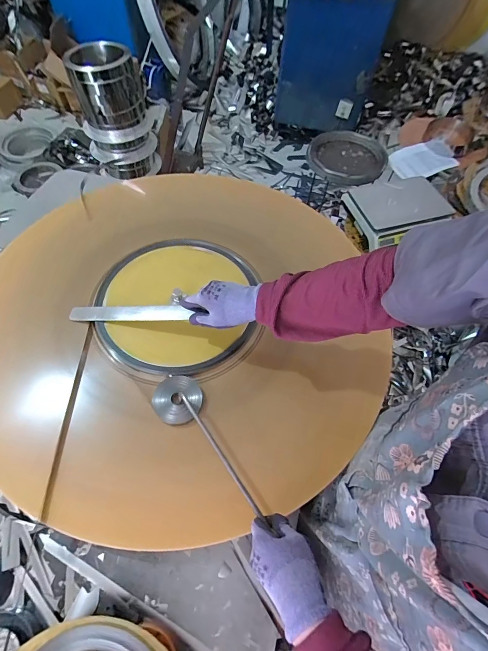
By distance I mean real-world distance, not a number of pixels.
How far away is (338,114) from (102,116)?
181.3 cm

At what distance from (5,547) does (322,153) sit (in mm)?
1832

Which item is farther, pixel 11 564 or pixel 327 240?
pixel 327 240

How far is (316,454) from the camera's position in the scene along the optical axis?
50.7 centimetres

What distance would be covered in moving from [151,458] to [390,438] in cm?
37.3

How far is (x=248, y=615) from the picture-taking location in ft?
1.42

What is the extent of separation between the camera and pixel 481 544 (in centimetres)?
18.9

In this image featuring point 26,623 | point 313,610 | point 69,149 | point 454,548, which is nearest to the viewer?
point 454,548

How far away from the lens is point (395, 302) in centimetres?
35.3

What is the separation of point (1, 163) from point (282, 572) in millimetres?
2658

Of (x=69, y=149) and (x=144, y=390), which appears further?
(x=69, y=149)

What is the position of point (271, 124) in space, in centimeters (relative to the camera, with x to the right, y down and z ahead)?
(19.9, -150.9, 253.7)

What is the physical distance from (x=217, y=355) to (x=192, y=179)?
49.4 cm

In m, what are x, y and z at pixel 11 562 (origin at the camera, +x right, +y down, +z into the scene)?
(-0.354, 0.362, 0.446)

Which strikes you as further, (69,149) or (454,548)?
(69,149)

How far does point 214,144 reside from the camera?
2.40 meters

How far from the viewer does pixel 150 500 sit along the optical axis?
18.23 inches

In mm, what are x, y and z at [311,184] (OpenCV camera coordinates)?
(440, -921, 2204)

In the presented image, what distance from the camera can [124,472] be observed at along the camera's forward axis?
0.49 m

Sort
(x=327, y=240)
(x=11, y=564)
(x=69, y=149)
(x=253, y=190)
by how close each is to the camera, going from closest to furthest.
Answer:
(x=11, y=564) → (x=327, y=240) → (x=253, y=190) → (x=69, y=149)

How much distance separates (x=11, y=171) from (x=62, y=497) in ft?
7.41

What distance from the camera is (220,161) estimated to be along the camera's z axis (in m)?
2.28

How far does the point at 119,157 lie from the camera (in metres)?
1.45
